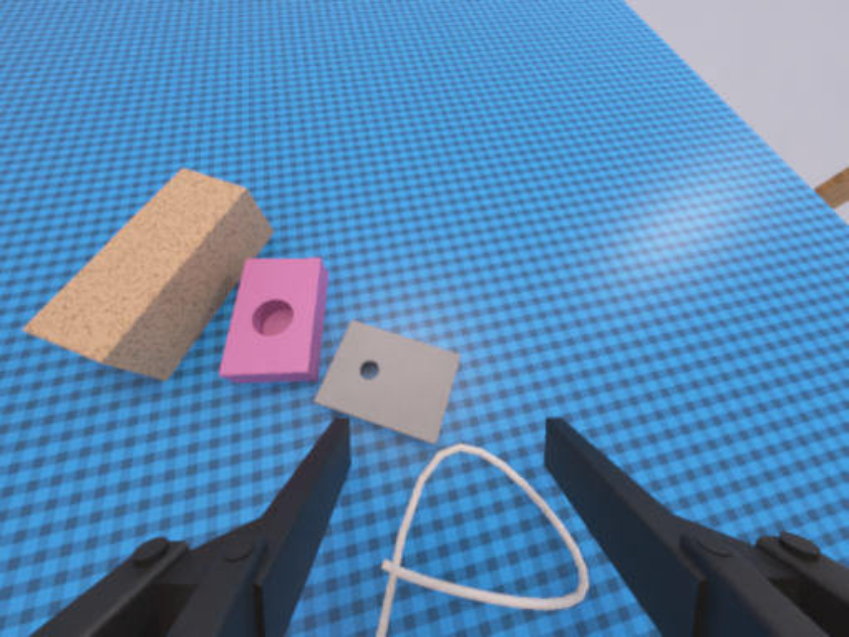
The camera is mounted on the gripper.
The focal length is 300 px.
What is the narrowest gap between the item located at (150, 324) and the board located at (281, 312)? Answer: About 0.3in.
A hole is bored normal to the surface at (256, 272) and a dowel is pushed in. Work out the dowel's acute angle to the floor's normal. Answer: About 0 deg.
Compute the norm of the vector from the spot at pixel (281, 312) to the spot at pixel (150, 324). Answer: About 2.1in.
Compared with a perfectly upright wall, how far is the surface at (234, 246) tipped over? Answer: About 0 deg.
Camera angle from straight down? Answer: About 24 deg.
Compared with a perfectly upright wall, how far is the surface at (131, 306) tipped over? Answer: About 89 deg.
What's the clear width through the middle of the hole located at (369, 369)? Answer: About 0.4in.
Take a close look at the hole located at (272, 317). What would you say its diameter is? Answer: About 0.8in.
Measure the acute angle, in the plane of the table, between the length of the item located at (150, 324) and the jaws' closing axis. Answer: About 70 deg.
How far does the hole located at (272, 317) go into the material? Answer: About 0.5in.
